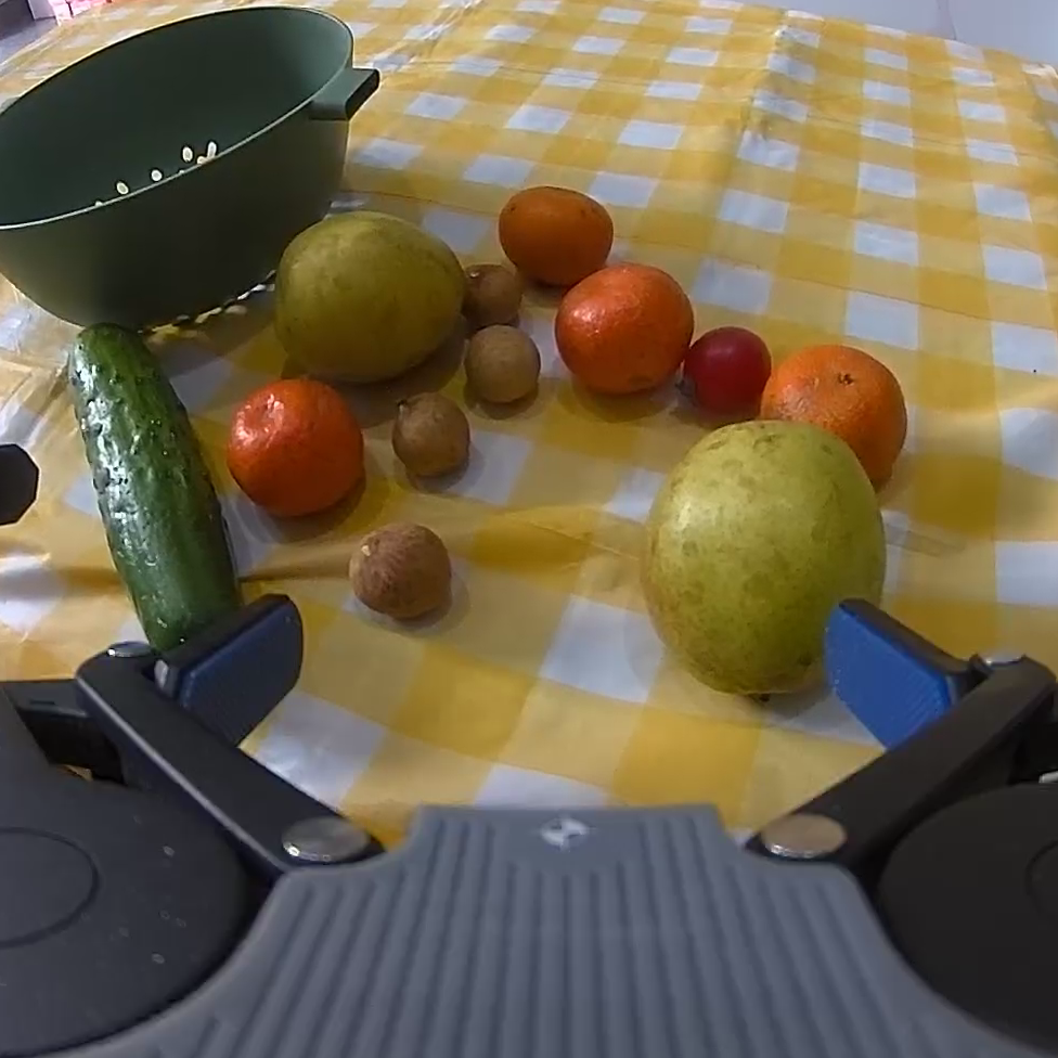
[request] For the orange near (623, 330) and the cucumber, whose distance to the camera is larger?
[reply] the orange
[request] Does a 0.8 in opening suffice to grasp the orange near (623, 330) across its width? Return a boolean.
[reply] false
